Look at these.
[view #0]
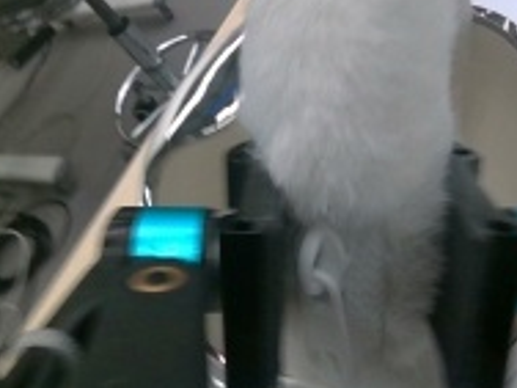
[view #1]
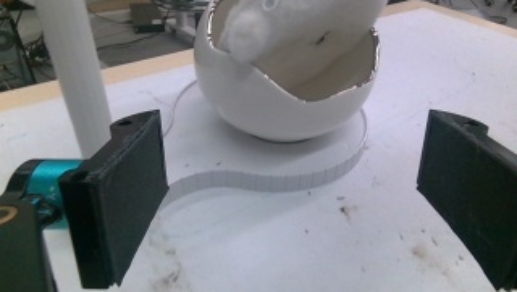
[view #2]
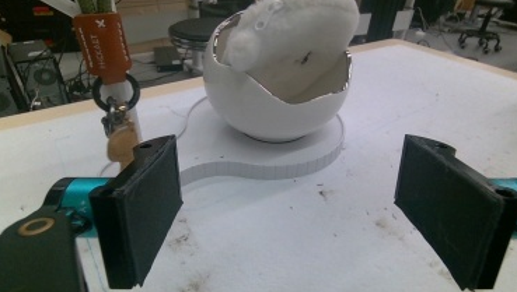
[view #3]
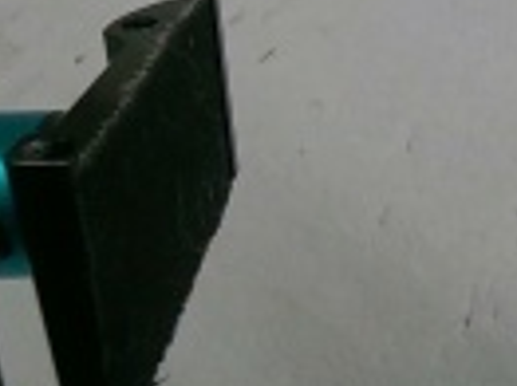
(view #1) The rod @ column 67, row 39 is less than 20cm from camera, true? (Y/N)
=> Y
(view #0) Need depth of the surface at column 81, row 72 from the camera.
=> The surface at column 81, row 72 appears at a camera distance of 178.4cm.
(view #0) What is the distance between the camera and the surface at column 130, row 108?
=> Measured from the camera, the surface at column 130, row 108 is 141.8cm away.
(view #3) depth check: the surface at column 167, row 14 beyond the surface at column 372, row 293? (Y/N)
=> N
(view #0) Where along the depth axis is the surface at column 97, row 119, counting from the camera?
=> The camera depth at the surface at column 97, row 119 is 160.9cm.
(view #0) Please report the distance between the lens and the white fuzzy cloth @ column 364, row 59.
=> The camera is separated from the white fuzzy cloth @ column 364, row 59 by 9.3cm.
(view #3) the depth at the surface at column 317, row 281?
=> The surface at column 317, row 281 lies at roughly 17.3cm from the camera.
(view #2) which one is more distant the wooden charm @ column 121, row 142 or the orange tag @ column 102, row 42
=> Between the wooden charm @ column 121, row 142 and the orange tag @ column 102, row 42, the object deeper in the scene is the wooden charm.
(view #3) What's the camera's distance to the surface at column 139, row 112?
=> The z-distance from the camera to the surface at column 139, row 112 is 8.9cm.
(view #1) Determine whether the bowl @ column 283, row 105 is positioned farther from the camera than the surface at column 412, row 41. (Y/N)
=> N
